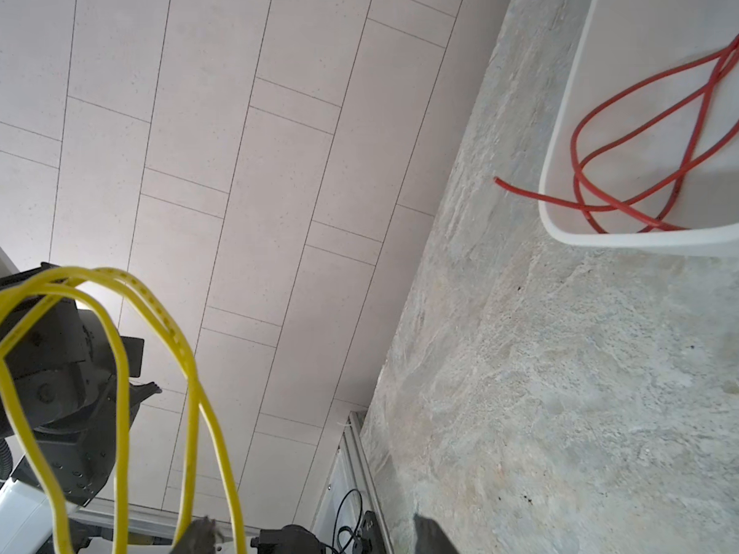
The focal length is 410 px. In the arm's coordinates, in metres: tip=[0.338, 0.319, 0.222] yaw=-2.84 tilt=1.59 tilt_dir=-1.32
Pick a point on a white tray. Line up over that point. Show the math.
White tray: pixel (667, 10)
Spot straight below the gripper: right of the picture
Offset right in the picture ≈ 0.202 m (as if seen from straight overhead; perspective puts the point's pixel left of the landing spot)
Offset up in the picture ≈ 0.234 m
Picture right, in the arm's axes = (cos(yaw), sin(yaw)) = (cos(-2.84), sin(-2.84)) = (-0.955, -0.297)
Picture up, in the arm's axes = (-sin(yaw), cos(yaw)) = (0.297, -0.955)
Move = offset right · picture right + offset up · picture up = 0.202 · (-0.955, -0.297) + 0.234 · (0.297, -0.955) = (-0.123, -0.283) m
Target = tip + move = (0.338, 0.319) + (-0.123, -0.283) = (0.215, 0.036) m
Length of the move = √((-0.123)² + (-0.283)²) = 0.309 m
Already lined up (within 0.02 m)? 0.309 ≥ 0.02, so no
